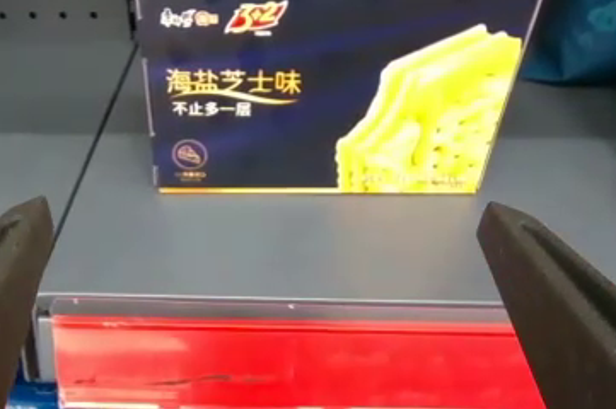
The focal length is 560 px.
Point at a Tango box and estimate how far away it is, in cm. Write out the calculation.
Pixel: (331, 58)
Endpoints: (145, 73), (516, 73)
Size in pixels = 516 − 145 = 371 px
Physical size ≈ 16.9 cm
Depth = focal length × physical size ÷ size in pixels = 560 × 16.9 ÷ 371 = 25.5 cm
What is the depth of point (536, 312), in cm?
10.2
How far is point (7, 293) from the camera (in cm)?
10.0
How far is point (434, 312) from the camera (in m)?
0.233
